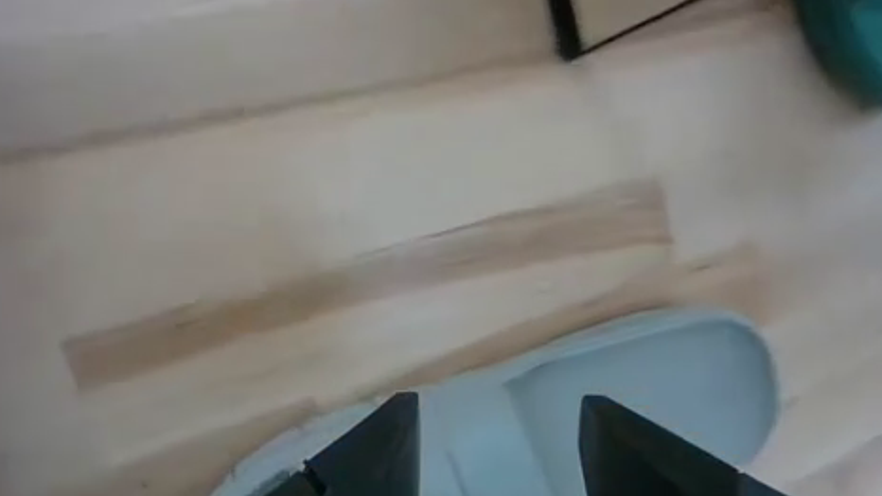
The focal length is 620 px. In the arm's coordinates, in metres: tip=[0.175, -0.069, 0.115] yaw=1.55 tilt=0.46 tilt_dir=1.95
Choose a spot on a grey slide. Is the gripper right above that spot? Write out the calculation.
Grey slide: at (678, 362)
Spot straight below the gripper: (331, 310)
Offset right in the picture ~ 0.138 m
Offset up in the picture ~ -0.028 m
Picture right, in the arm's axes = (cos(yaw), sin(yaw)) = (cos(1.55), sin(1.55)) = (0.021, 1.000)
Picture up, in the arm's axes = (-sin(yaw), cos(yaw)) = (-1.000, 0.021)
Move = offset right * picture right + offset up * picture up = 0.138 * (0.021, 1.000) + (-0.028) * (-1.000, 0.021) = (0.031, 0.137) m
New position = tip + move = (0.175, -0.069) + (0.031, 0.137) = (0.206, 0.068) m
Length of the move = sqrt(0.031**2 + 0.137**2) = 0.140 m
Lined up (within 0.02 m)? 0.140 >= 0.02, so no
